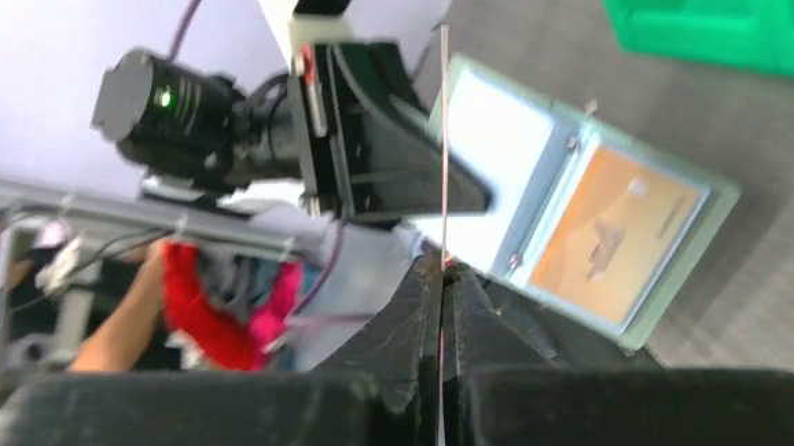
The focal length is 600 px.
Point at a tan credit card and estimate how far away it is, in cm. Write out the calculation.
Position in the image: (631, 207)
Endpoints: (581, 307), (651, 167)
Size in the image = √((651 − 581)² + (307 − 167)²) = 157 px
Real size ≈ 8.1 cm
Distance = focal length × real size / size in the image = 600 × 8.1 / 157 = 31.0 cm
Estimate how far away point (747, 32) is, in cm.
28.1
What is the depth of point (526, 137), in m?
0.286
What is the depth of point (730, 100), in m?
0.329
